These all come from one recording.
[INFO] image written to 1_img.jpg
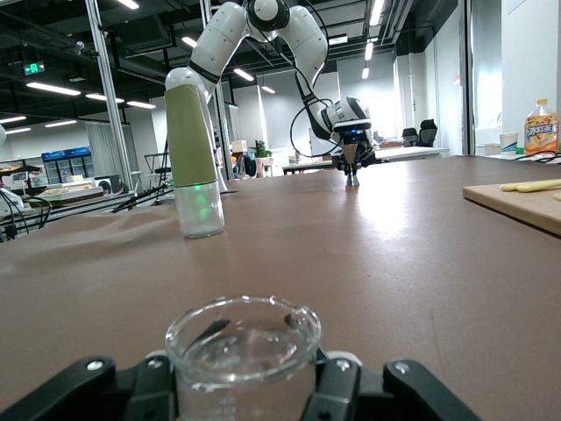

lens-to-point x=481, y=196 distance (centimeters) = 51.8
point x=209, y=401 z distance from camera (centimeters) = 10.6
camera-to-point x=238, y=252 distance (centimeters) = 42.6
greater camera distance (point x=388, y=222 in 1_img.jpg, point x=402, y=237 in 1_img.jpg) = point x=388, y=222 in 1_img.jpg
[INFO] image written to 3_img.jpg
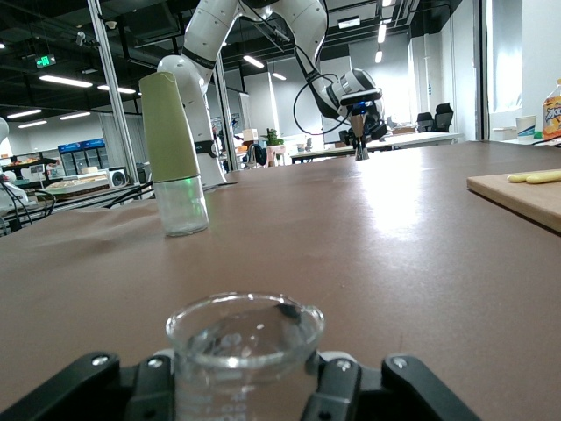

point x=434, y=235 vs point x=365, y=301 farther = point x=434, y=235
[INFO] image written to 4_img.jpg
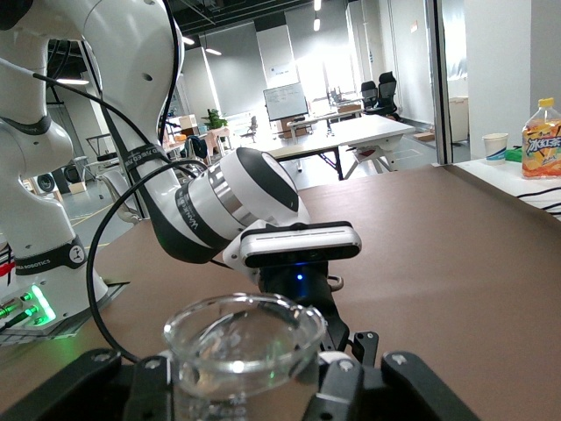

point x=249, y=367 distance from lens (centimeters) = 11.2
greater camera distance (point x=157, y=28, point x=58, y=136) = point x=58, y=136
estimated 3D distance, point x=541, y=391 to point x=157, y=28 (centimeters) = 55.9
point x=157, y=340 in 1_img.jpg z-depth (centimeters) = 23.1
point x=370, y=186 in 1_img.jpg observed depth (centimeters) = 90.8
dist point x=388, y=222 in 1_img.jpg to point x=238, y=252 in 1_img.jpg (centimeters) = 21.8
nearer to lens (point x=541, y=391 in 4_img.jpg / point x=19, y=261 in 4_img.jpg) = point x=541, y=391 in 4_img.jpg
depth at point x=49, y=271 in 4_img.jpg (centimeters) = 65.4
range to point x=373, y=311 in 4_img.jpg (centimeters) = 51.2
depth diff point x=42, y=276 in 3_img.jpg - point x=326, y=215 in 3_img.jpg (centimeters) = -11.3
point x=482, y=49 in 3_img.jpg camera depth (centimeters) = 134.5
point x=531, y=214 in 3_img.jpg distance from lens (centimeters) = 34.9
